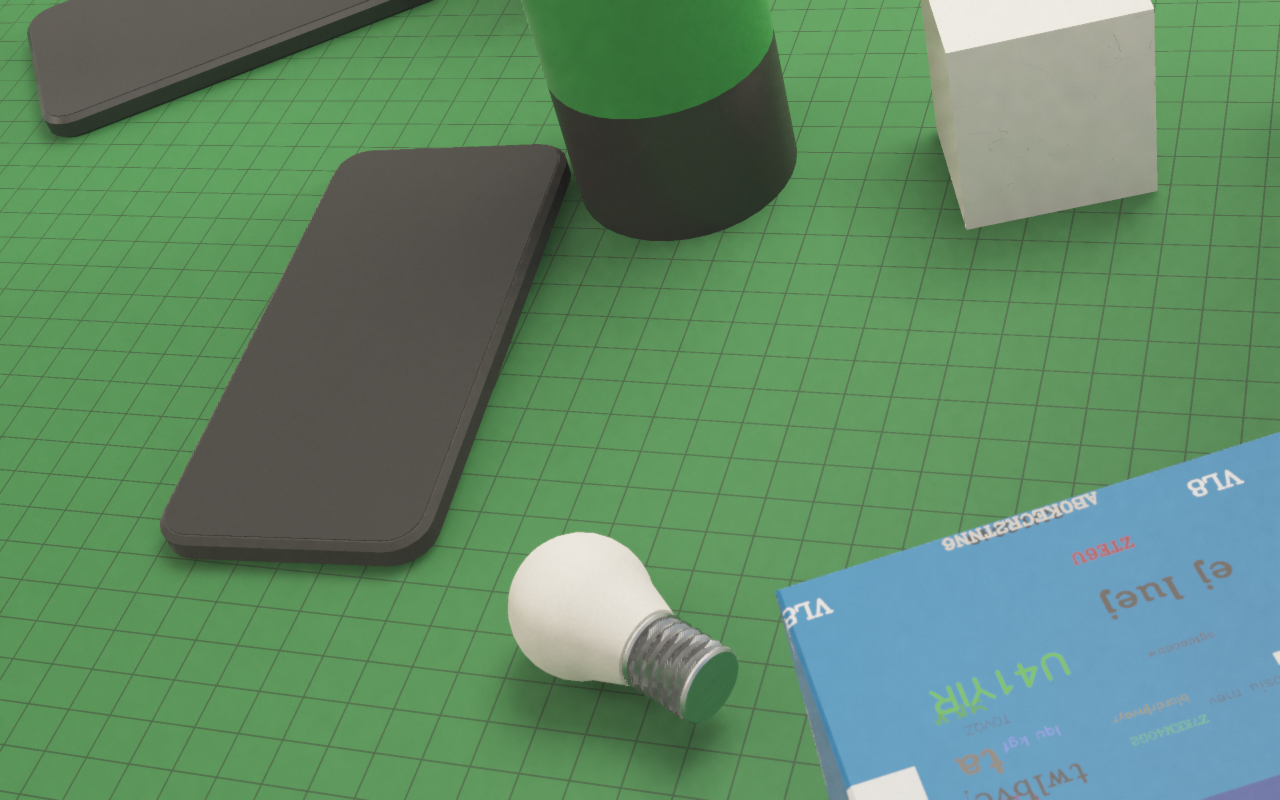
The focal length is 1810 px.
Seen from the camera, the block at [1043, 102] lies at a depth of 42.4 cm.
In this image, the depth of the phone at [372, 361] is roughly 45.0 cm.
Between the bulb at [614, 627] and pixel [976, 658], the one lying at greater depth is the bulb at [614, 627].
